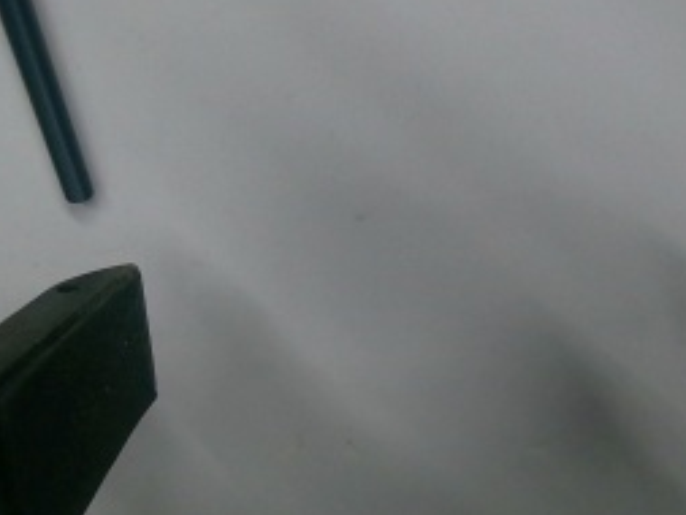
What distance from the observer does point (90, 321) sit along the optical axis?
0.076m

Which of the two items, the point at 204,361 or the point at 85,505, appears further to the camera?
the point at 204,361

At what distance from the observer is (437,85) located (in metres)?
0.124

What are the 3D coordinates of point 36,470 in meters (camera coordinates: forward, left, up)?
(0.066, 0.033, -0.023)

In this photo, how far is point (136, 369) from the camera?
8.7 cm

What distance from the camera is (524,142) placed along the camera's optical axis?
12.2 cm

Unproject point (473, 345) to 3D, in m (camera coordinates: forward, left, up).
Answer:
(0.113, -0.025, -0.017)

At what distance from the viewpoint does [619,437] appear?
10.9 centimetres

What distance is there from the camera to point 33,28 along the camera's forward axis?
12.3 centimetres

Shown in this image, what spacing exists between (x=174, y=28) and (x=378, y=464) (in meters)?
0.097

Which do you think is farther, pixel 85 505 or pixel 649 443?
pixel 649 443

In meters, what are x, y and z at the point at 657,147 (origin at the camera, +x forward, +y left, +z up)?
(0.122, -0.068, 0.024)

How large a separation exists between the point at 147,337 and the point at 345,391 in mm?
39

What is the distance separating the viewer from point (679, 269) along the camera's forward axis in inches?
4.59

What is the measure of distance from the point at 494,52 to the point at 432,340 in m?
0.064

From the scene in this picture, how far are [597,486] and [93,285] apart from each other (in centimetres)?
9.5

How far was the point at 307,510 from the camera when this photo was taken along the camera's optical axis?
10.6cm

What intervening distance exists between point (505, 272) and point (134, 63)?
0.086 meters

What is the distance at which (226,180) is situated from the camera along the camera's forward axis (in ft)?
0.391

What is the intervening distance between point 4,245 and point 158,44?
0.050 m
